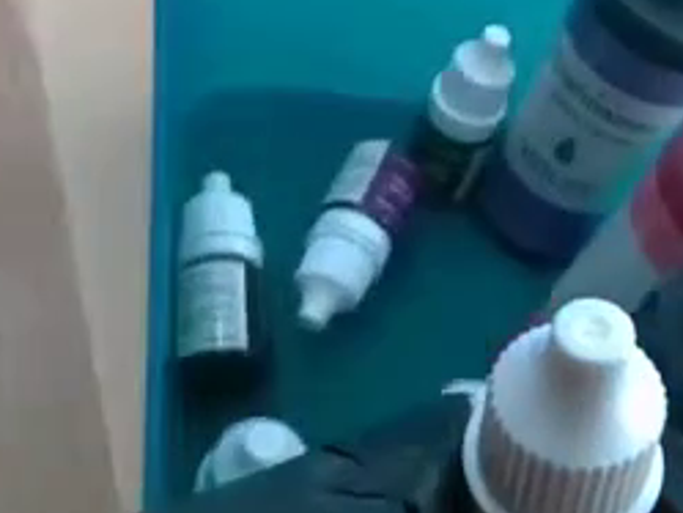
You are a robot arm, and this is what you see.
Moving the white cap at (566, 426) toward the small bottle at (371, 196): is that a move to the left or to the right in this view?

Left

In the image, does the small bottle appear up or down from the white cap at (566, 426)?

Up

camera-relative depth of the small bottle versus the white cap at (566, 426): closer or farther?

Farther

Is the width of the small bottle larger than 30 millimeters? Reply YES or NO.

NO

